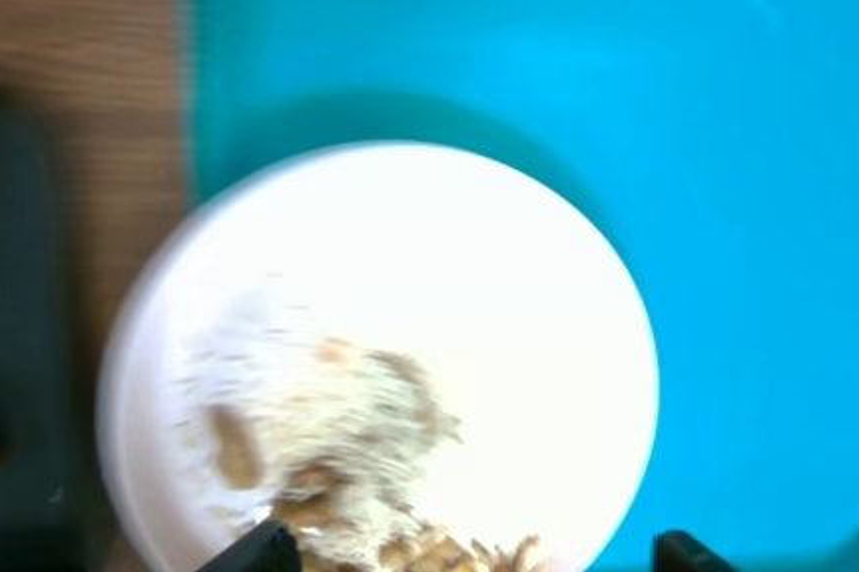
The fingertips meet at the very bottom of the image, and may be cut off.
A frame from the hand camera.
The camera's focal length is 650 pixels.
Relative to the end effector, the white plate at column 437, row 256 falls on the left.
Depth-wise, along the approach, the white plate at column 437, row 256 lies in front of the fingers by 14 cm.
